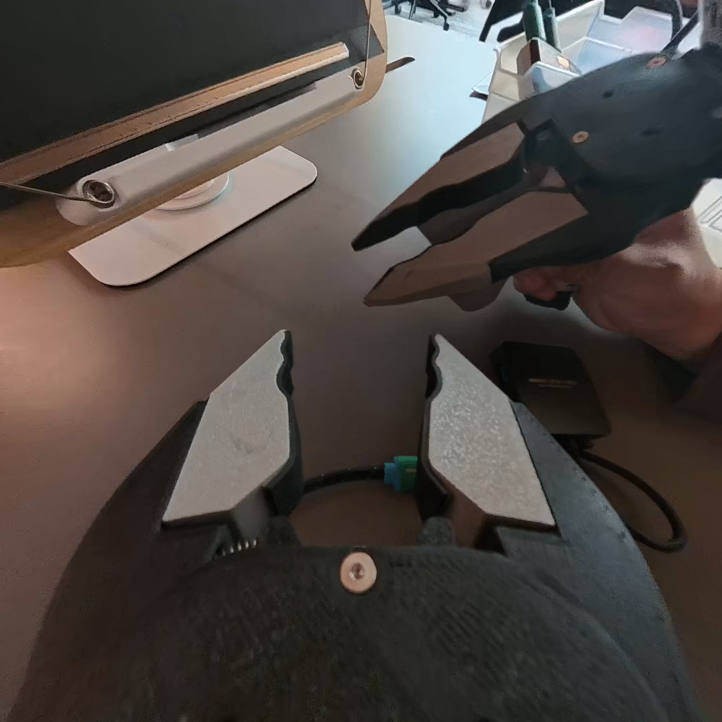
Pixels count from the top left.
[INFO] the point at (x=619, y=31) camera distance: 31cm
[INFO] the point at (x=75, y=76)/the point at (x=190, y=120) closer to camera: The point at (x=75, y=76)
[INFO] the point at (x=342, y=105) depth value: 22cm
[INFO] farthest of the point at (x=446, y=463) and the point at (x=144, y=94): The point at (x=144, y=94)
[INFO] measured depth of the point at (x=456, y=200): 17cm
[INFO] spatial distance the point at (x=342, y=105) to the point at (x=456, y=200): 13cm
